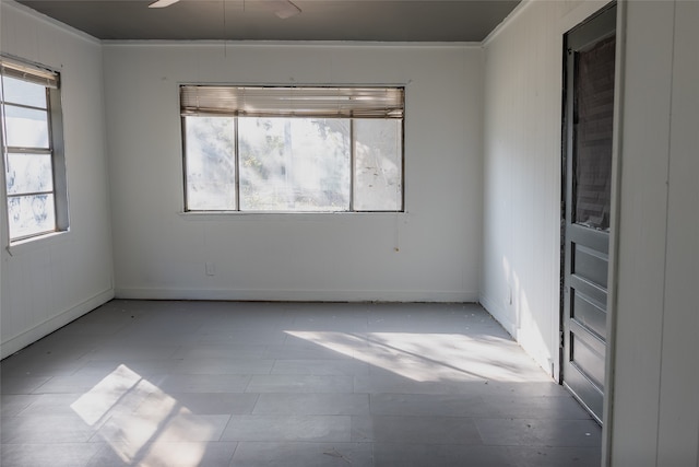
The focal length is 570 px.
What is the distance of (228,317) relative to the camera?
528 centimetres

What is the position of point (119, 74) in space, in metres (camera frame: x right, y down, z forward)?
(-2.33, -1.60, 5.75)

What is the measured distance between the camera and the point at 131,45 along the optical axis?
18.7 feet

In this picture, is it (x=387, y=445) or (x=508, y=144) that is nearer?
(x=387, y=445)

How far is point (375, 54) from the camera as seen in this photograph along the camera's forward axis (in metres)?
5.72

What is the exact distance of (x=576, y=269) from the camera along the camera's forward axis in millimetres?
3400

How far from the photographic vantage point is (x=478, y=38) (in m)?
5.52

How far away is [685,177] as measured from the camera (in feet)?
4.10

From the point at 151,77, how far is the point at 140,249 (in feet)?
5.81

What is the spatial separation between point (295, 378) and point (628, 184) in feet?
8.95

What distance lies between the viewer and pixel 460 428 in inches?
119

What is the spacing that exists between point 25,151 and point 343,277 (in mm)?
3089

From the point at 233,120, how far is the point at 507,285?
3157 millimetres

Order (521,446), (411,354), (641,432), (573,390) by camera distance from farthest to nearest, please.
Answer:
(411,354), (573,390), (521,446), (641,432)

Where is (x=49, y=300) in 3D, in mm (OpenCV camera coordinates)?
(-2503, 556, 4742)

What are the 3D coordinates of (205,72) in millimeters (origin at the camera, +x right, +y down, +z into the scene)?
(-1450, -1621, 5734)

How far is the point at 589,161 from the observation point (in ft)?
10.6

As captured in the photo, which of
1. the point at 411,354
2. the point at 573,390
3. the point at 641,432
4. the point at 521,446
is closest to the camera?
the point at 641,432

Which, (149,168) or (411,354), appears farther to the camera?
(149,168)

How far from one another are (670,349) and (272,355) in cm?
323

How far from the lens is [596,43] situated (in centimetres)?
310

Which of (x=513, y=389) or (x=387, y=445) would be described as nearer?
(x=387, y=445)

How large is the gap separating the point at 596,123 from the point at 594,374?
1.38 m
